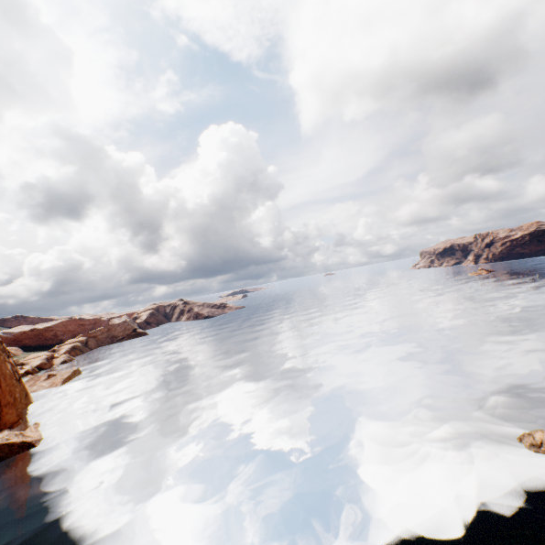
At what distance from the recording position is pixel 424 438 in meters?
21.6

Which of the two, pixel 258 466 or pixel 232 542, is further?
pixel 258 466

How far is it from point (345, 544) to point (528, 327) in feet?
140

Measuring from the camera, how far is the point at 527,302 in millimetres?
54907

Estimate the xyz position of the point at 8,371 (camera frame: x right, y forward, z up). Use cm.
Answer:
(-3789, 4213, -1439)

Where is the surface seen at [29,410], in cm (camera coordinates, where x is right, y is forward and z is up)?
(-3862, 4652, -2220)

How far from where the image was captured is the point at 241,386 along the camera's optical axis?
129ft

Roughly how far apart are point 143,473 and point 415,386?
87.6 ft

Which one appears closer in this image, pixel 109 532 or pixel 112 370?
pixel 109 532

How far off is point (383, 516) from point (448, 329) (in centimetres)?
3931

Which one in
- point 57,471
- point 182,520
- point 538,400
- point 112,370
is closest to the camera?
point 182,520

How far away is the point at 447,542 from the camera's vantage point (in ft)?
45.0

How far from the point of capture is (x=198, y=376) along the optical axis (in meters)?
47.5

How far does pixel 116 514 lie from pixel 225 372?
27459 mm

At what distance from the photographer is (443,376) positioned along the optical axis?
31.0 m

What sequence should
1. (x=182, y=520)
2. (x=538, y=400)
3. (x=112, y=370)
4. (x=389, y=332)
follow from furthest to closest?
(x=112, y=370)
(x=389, y=332)
(x=538, y=400)
(x=182, y=520)

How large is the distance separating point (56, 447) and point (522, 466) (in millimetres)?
41925

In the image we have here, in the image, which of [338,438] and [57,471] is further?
[57,471]

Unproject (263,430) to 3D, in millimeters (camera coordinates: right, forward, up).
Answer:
(-858, 27035, -14874)

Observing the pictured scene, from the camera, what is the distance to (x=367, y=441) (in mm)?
22594

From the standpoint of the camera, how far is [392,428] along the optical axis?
2363cm

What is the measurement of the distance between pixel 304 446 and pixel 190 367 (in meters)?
35.7

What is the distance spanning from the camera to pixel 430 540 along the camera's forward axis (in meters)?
14.0
